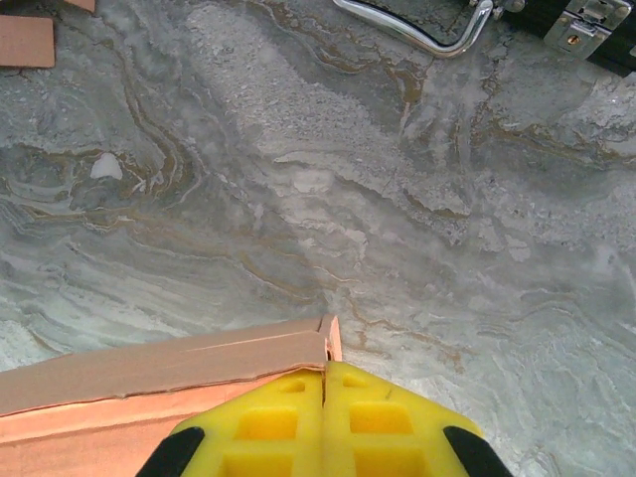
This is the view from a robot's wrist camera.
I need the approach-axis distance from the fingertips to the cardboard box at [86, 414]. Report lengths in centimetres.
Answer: Around 1.0 cm.
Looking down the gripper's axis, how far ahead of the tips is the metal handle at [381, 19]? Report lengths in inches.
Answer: Around 8.2 in.
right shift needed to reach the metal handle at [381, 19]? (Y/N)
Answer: Y.
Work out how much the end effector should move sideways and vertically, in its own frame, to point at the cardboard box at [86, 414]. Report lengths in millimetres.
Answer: 69 mm left / 22 mm down.
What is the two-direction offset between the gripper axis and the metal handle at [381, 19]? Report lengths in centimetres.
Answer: 3.9 cm right / 9.4 cm up.
